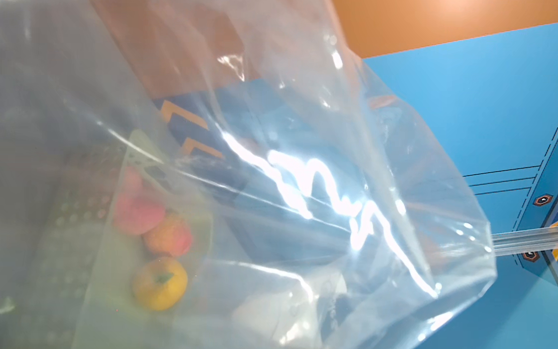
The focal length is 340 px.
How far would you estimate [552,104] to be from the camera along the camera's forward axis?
0.582 meters

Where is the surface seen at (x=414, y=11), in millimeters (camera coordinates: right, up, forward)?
(206, 230, 495)

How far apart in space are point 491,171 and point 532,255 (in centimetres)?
33.0

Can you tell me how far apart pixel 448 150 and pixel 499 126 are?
10.6cm

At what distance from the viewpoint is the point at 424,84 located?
57.9 centimetres

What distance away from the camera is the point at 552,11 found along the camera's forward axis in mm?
477

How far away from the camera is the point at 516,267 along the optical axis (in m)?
0.823

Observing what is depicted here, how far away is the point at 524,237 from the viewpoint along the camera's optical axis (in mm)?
813

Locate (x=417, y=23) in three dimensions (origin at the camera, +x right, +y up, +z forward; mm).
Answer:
(217, 218, 506)

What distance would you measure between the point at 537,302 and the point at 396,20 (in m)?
0.755

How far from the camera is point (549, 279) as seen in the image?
2.579ft

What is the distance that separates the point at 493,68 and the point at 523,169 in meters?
0.289

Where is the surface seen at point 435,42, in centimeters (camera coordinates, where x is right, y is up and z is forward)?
(25.6, 20.0, 52.3)

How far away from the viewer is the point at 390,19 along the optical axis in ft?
1.659

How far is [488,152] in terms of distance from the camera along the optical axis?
0.674 meters

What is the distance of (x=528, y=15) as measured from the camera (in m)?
0.483

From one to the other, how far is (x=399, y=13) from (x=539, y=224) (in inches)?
28.09
